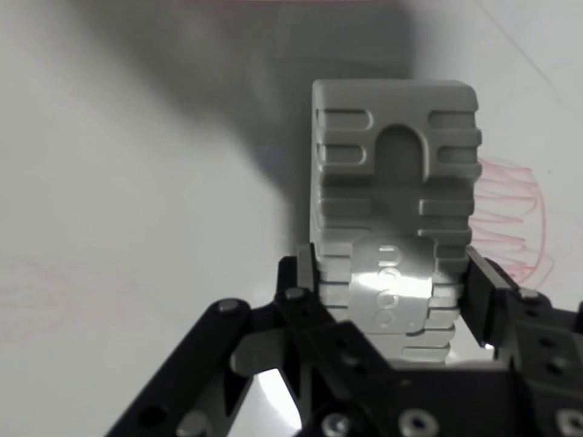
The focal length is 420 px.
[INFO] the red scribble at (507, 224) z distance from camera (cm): 22.0
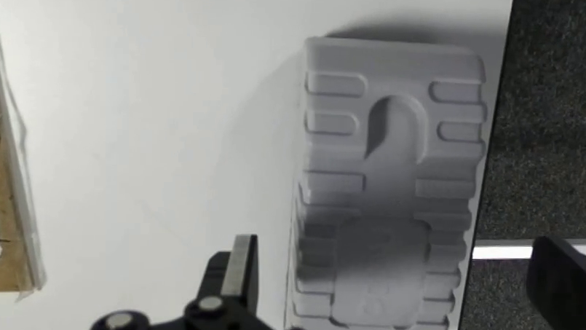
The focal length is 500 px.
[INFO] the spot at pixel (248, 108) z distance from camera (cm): 19.6
